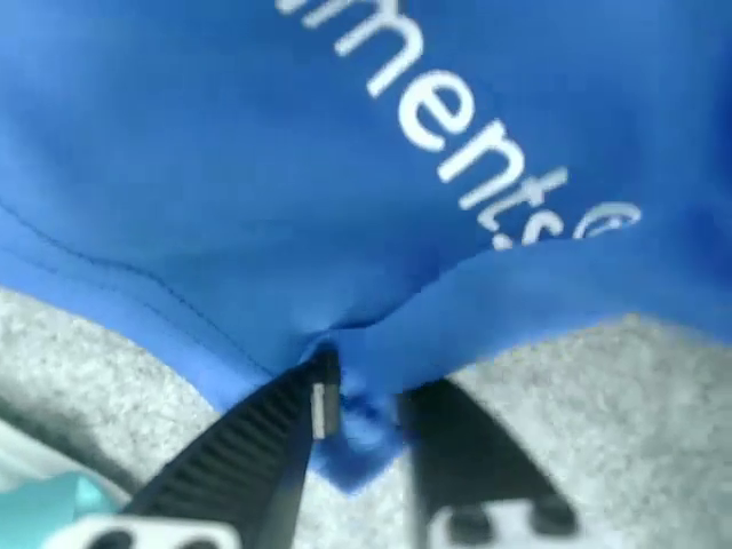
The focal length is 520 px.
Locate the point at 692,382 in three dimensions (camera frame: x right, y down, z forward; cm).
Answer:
(8.4, 2.7, 13.2)

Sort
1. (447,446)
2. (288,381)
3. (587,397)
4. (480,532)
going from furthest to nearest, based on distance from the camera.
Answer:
(587,397), (288,381), (447,446), (480,532)

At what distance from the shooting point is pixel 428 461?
0.090 meters

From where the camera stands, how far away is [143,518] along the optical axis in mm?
77

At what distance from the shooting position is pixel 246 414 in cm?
10.3

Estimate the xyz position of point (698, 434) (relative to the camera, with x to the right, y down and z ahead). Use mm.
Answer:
(90, 42, 139)

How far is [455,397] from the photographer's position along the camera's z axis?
11.0 cm

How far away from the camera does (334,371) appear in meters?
0.123

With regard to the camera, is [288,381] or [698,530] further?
[698,530]

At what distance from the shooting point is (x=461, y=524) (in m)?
0.074

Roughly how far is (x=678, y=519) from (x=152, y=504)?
146mm

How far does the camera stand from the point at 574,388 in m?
0.134

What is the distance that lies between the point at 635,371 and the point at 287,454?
0.091 m

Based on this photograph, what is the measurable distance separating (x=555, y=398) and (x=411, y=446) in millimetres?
58

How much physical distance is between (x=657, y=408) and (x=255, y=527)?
0.110 meters

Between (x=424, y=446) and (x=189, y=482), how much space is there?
41 millimetres

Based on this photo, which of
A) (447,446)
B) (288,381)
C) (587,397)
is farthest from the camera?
(587,397)

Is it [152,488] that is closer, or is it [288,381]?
[152,488]

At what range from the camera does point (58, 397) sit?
13.6 cm

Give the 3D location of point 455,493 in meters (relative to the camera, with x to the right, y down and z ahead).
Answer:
(0.015, 0.034, 0.082)

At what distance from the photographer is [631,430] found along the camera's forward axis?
13.9cm

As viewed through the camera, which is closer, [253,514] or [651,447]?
[253,514]

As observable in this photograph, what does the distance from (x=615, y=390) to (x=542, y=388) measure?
19mm
